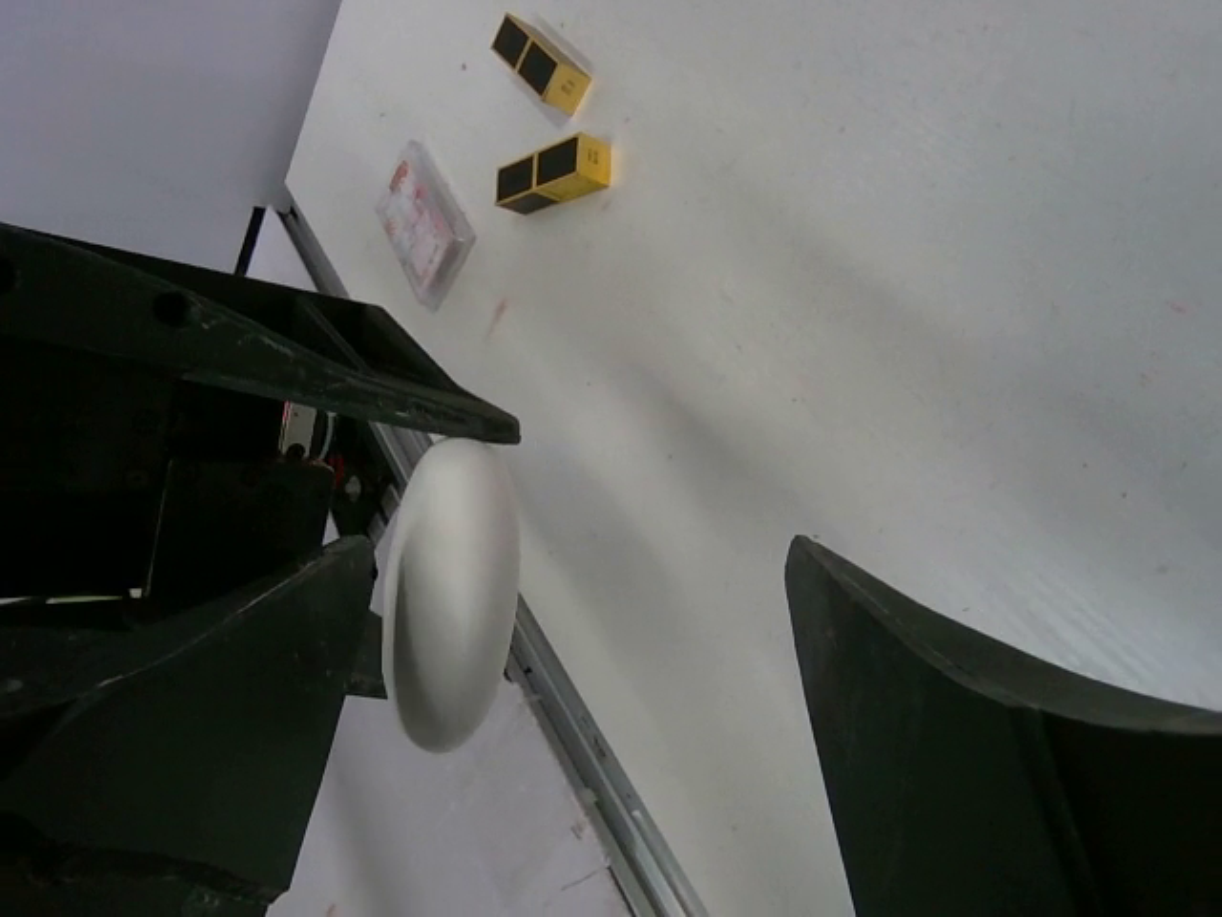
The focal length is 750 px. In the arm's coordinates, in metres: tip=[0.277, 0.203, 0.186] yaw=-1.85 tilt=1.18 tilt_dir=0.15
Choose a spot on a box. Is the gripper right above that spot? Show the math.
Box: pixel (566, 170)
Going straight down, the gripper lands at: (933, 555)
Error right in the picture ≈ -0.172 m
Error up in the picture ≈ 0.199 m
Picture right, in the arm's axes = (cos(yaw), sin(yaw)) = (cos(-1.85), sin(-1.85)) = (-0.276, -0.961)
Picture up, in the arm's axes = (-sin(yaw), cos(yaw)) = (0.961, -0.276)
Move = error right × picture right + error up × picture up = -0.172 × (-0.276, -0.961) + 0.199 × (0.961, -0.276) = (0.239, 0.110) m
New position = tip + move = (0.277, 0.203) + (0.239, 0.110) = (0.516, 0.313) m
Length of the move = √(0.239² + 0.110²) = 0.263 m
Lined up (within 0.02 m)? 0.263 ≥ 0.02, so no
